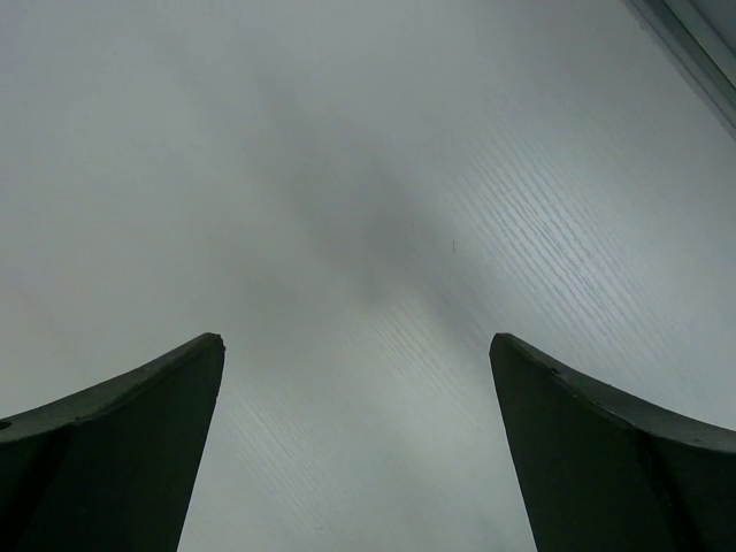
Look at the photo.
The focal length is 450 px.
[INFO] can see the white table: yep
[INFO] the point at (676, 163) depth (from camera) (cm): 23.5
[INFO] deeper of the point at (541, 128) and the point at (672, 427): point at (541, 128)
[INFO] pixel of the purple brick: no purple brick visible
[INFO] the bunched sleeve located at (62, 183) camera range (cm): not found
